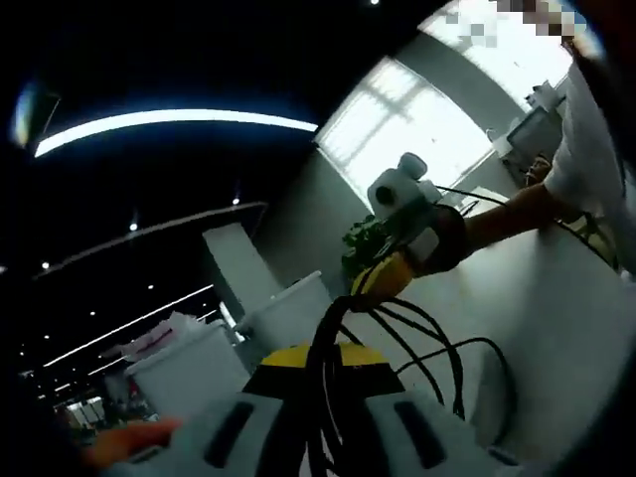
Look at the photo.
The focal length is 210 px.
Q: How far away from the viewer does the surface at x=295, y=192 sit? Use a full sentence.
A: The range from the camera to the surface at x=295, y=192 is 369.1 cm.
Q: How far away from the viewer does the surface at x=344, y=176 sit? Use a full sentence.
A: The range from the camera to the surface at x=344, y=176 is 290.8 cm.
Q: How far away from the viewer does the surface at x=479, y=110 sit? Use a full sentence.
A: The range from the camera to the surface at x=479, y=110 is 138.0 cm.
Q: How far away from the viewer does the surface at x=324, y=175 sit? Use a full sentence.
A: The range from the camera to the surface at x=324, y=175 is 313.7 cm.
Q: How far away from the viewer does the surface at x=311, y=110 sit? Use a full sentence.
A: The range from the camera to the surface at x=311, y=110 is 232.7 cm.
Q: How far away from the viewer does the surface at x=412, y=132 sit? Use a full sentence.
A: The range from the camera to the surface at x=412, y=132 is 202.8 cm.
